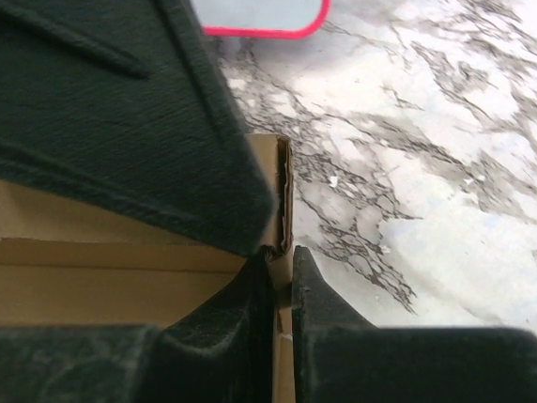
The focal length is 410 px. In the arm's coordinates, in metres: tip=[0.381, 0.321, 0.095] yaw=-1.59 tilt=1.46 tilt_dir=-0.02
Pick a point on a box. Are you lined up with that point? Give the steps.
Box: at (14, 280)
Going straight down, the gripper lands at: (288, 321)
Error right in the picture ≈ -0.101 m
Error up in the picture ≈ -0.008 m, ignoring height (the point only appears above the landing spot because of the viewpoint)
Picture right, in the arm's axes = (cos(yaw), sin(yaw)) = (cos(-1.59), sin(-1.59)) = (-0.019, -1.000)
Picture up, in the arm's axes = (-sin(yaw), cos(yaw)) = (1.000, -0.019)
Move = error right · picture right + error up · picture up = -0.101 · (-0.019, -1.000) + (-0.008) · (1.000, -0.019) = (-0.006, 0.101) m
Target = tip + move = (0.381, 0.321) + (-0.006, 0.101) = (0.375, 0.422) m
Distance to move = √((-0.006)² + 0.101²) = 0.101 m
Lined up (within 0.02 m)? 0.101 ≥ 0.02, so no
